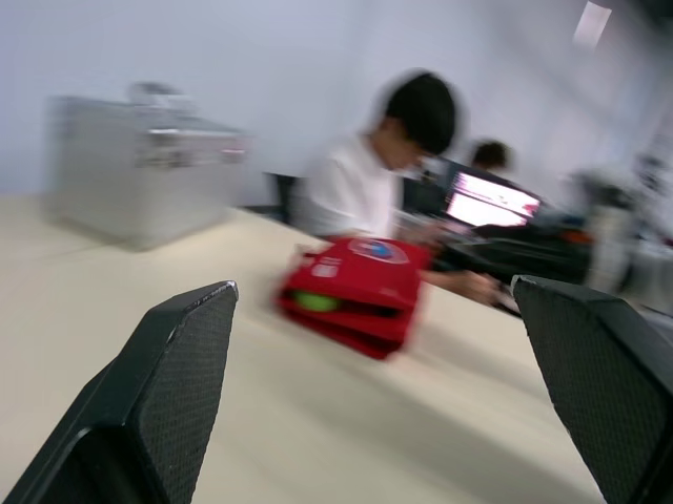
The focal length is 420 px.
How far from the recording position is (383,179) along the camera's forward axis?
39.43 inches

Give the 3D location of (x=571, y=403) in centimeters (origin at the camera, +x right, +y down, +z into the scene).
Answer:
(4.4, 2.8, 7.7)

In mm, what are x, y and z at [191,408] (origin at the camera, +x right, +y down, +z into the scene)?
(-26, 28, 73)

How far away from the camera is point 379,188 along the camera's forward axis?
0.989 metres

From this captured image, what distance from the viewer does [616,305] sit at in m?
0.073

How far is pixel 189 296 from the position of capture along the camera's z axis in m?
0.084

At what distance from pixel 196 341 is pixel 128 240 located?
1.558ft

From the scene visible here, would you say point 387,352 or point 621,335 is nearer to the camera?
point 621,335

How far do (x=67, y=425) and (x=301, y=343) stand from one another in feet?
1.120

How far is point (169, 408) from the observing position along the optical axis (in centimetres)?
6.5

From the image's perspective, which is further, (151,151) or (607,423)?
(151,151)

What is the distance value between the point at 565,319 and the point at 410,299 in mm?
356

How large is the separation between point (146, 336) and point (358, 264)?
41.6 cm

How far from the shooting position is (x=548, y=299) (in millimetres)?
87

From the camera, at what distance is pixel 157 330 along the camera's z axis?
0.230 ft

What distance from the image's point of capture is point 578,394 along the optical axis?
7.4cm

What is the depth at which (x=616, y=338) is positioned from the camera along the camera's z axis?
0.217 ft

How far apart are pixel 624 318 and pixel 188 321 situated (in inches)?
2.98

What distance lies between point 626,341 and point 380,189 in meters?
0.944

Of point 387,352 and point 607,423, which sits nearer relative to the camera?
point 607,423

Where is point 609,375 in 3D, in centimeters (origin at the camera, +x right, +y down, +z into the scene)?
(4.4, 2.0, 6.6)
